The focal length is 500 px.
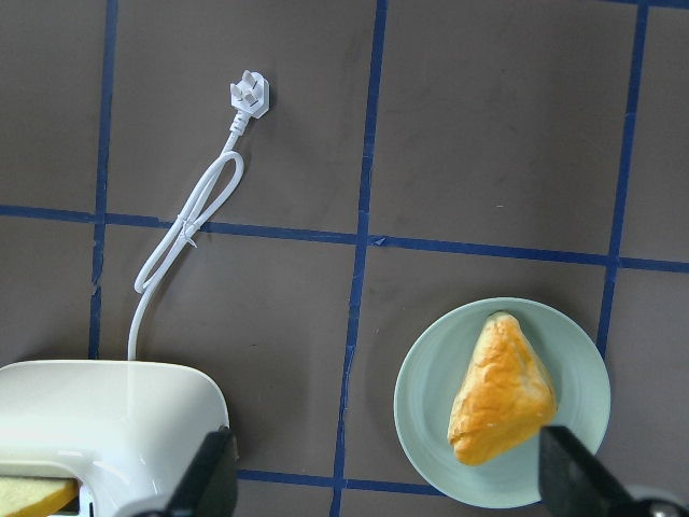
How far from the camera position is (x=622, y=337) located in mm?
477

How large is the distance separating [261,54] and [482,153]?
0.729ft

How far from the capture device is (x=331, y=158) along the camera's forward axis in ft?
1.522

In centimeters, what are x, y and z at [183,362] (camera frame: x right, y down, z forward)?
(-15.7, 10.0, 48.1)

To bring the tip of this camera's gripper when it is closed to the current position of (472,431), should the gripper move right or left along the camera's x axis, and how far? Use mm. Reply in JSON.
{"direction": "right", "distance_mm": 99}

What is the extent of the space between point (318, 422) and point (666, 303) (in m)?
0.352

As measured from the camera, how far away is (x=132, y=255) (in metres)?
0.472

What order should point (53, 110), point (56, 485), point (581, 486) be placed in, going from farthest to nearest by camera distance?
point (53, 110) → point (56, 485) → point (581, 486)

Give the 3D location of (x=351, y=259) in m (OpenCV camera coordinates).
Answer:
(0.004, 0.000, 0.472)

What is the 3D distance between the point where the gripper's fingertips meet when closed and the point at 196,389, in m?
0.315

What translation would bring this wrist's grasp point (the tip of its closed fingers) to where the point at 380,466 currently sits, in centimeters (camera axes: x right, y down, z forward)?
(2.1, 14.6, 32.9)

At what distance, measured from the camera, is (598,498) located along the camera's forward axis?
11.1 cm

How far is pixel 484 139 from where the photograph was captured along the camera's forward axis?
1.517 ft

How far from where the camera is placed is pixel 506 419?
1.426 feet

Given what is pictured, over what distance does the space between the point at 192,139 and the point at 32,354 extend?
25.8 centimetres

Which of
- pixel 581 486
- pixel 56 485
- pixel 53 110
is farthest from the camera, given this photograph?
pixel 53 110

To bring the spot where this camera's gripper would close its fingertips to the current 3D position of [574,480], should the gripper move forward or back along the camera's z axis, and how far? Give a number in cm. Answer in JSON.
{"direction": "back", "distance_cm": 3.7}

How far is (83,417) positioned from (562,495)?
329 millimetres

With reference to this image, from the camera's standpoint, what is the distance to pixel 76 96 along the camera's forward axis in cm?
45.9

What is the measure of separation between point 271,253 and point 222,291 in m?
0.059

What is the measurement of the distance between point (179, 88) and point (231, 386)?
28.3 cm

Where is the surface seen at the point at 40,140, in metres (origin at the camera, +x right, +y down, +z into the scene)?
(-0.284, -0.109, 0.462)

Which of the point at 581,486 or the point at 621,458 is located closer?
the point at 581,486

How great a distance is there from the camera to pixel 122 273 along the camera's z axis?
47.4 cm

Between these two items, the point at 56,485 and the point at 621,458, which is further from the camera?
the point at 621,458

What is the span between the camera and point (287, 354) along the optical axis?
48.0 cm
